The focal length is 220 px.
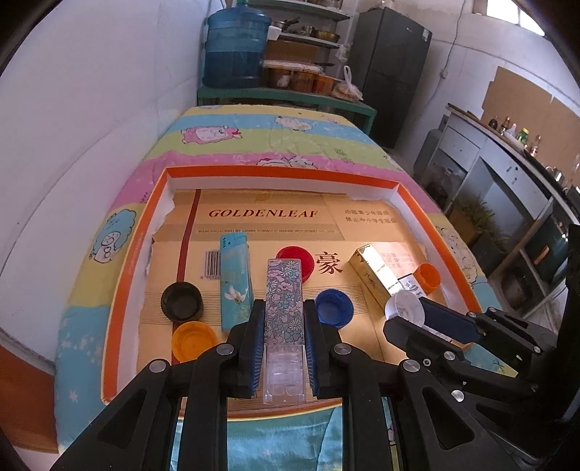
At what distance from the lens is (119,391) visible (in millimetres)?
82

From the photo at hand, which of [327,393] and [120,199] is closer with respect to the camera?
[327,393]

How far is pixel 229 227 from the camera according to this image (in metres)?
0.20

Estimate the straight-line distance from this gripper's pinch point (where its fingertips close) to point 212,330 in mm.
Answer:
50

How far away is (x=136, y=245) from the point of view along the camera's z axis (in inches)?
5.75

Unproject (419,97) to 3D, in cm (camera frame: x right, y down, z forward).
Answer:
(134.1, -151.5, 156.9)

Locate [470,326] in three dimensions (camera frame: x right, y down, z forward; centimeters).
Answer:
(12.2, 5.2, 10.3)

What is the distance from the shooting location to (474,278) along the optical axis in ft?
0.73

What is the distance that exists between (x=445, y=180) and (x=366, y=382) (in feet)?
5.32

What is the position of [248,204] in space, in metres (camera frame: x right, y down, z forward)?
(-0.040, -0.047, 0.234)

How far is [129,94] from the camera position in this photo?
0.689 feet

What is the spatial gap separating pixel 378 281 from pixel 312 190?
0.14m

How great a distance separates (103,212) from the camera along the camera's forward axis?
0.20 meters

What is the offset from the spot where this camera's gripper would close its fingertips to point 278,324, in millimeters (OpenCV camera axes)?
(-3, 3, -25)

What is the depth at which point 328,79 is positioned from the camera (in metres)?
0.81

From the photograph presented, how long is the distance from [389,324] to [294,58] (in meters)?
1.12

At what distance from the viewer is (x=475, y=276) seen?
0.738 feet

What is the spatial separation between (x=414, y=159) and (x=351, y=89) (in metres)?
1.43

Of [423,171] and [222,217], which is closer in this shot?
[222,217]

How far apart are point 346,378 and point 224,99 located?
3.376 ft

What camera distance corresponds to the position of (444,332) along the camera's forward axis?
120mm

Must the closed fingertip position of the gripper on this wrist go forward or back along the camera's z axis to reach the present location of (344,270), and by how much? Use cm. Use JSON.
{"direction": "forward", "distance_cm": 6.1}

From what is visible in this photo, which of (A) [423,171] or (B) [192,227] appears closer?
(B) [192,227]

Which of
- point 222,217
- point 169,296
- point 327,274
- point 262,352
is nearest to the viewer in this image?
point 262,352

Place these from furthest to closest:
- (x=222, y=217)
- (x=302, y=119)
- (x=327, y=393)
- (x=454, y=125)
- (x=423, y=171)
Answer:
(x=423, y=171)
(x=454, y=125)
(x=302, y=119)
(x=222, y=217)
(x=327, y=393)

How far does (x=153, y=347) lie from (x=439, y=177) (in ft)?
5.51

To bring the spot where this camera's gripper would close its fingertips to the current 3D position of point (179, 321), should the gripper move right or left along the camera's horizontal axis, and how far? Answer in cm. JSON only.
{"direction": "left", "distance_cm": 7.0}
